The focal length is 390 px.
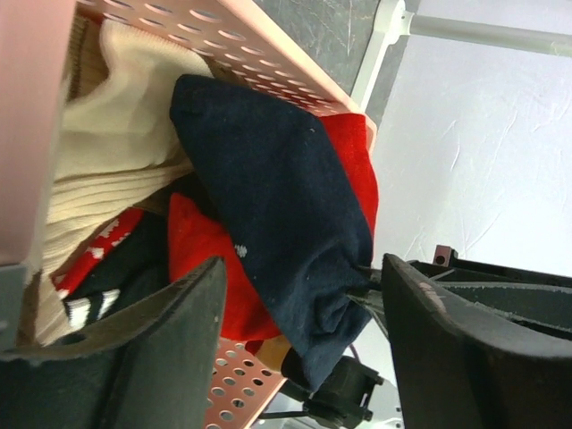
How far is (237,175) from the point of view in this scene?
159mm

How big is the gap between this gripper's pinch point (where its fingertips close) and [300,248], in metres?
0.012

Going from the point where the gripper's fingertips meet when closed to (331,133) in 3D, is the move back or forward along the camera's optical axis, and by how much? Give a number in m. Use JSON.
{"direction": "forward", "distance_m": 0.046}

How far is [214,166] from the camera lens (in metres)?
0.157

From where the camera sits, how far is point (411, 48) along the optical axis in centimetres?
80.1

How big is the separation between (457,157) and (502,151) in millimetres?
86

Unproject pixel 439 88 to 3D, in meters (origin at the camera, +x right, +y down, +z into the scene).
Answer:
(0.317, -0.260, 0.781)

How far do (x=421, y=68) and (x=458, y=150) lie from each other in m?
0.190

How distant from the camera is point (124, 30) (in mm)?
138

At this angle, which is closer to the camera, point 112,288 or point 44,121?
point 44,121

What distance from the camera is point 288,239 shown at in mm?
162

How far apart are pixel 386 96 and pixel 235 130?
662mm

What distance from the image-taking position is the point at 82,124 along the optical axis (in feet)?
0.472

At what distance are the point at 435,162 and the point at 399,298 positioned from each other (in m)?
0.729

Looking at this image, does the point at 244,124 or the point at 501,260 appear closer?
the point at 244,124

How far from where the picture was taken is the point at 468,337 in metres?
0.071

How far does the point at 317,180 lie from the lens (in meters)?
0.166

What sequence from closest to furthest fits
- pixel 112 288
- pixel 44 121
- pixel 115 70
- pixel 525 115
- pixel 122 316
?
pixel 44 121 → pixel 122 316 → pixel 115 70 → pixel 112 288 → pixel 525 115

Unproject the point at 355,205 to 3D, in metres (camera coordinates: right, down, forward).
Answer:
(0.032, -0.004, 0.178)

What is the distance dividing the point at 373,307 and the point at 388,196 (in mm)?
661

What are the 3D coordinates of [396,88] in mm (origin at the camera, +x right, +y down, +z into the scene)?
(235, -269, 808)

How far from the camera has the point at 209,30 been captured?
124 mm

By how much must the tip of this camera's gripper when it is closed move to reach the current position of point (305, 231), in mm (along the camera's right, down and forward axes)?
(2, -12, 13)

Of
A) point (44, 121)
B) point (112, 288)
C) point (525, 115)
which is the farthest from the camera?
point (525, 115)

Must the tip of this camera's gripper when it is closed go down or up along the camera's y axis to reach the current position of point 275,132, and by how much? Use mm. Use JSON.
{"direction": "up", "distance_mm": 53}

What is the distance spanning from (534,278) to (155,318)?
0.194 m

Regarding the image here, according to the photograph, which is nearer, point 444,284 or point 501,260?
point 444,284
